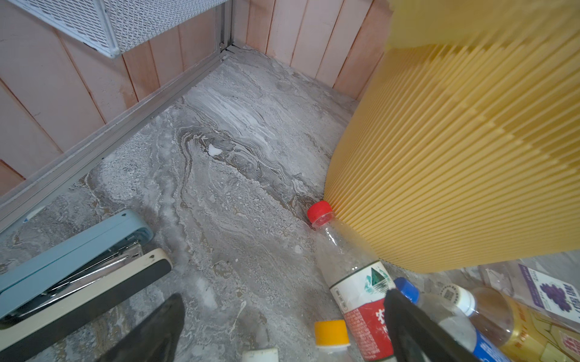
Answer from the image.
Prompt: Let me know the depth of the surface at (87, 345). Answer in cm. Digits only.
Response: 17.1

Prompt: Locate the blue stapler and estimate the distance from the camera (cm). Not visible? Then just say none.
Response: (72, 260), 16.9 cm

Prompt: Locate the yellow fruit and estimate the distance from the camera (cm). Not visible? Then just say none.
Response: none

